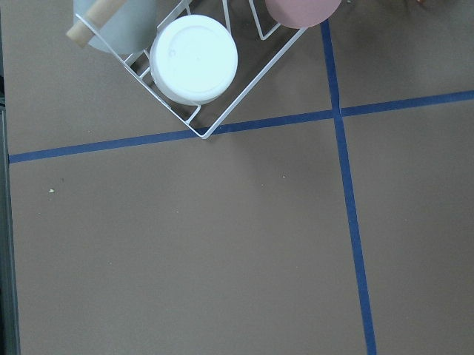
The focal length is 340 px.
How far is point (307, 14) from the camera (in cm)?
32.6
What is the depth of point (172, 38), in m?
0.233
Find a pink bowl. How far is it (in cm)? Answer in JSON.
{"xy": [295, 14], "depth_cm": 32.3}
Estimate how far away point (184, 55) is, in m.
0.237
